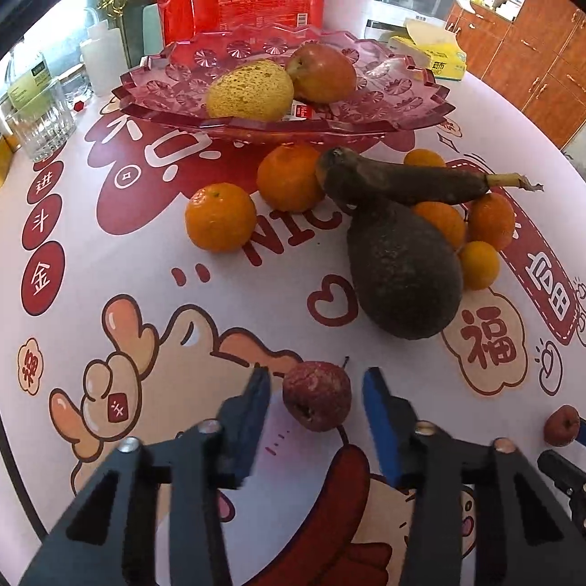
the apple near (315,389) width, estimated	1.2 inches.
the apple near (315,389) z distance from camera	4.3 inches.
